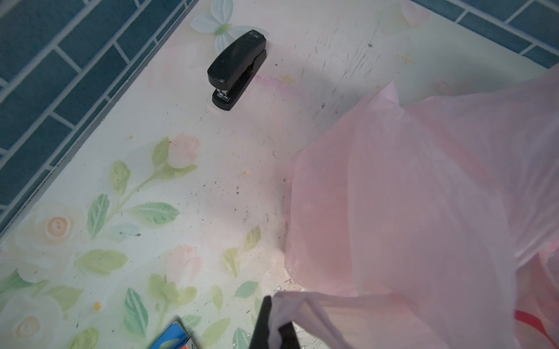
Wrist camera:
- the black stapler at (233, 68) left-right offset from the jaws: 4.3 cm to the left
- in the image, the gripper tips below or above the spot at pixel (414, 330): above
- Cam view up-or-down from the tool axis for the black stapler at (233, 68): up
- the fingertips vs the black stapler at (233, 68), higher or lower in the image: lower
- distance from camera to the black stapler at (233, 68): 23.9 cm
